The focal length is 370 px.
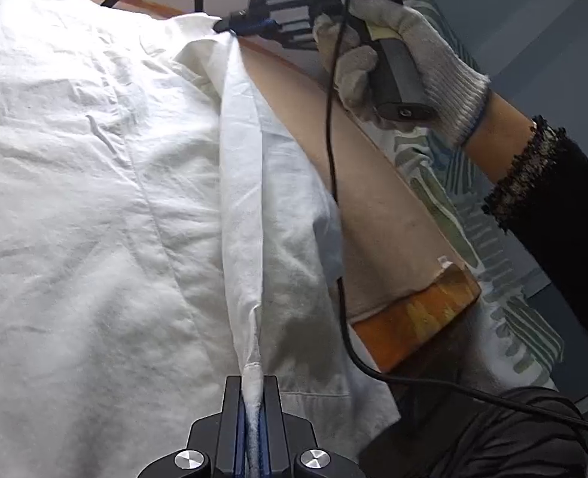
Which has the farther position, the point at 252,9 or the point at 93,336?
the point at 252,9

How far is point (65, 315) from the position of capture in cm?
11.1

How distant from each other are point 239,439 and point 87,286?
0.09m

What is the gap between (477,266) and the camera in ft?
2.21

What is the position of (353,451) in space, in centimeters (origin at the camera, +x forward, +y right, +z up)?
(16.9, 3.5, -11.0)

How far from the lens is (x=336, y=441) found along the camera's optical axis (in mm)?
162

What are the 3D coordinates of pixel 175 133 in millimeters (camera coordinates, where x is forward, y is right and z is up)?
(227, -76, 72)

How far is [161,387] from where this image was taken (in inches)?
4.71

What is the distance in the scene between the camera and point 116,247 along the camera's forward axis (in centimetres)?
14.5

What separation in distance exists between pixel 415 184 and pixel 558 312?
117.0 centimetres

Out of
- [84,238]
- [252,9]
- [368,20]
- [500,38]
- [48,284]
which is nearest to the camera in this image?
[48,284]

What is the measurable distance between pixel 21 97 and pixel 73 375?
17.2 cm

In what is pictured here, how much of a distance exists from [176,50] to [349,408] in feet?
1.10

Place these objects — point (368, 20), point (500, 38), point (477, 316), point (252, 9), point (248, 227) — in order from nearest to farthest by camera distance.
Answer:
point (248, 227), point (368, 20), point (252, 9), point (477, 316), point (500, 38)

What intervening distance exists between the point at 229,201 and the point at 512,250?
133.6cm

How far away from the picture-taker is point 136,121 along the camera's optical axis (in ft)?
0.69

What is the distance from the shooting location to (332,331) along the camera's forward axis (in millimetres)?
183

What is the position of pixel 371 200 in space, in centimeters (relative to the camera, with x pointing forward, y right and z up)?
(44.9, 9.7, 4.9)

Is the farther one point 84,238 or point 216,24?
point 216,24

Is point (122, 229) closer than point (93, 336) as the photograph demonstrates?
No

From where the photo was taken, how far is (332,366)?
17.8cm

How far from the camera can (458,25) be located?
92.7 centimetres

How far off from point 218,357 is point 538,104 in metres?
1.63
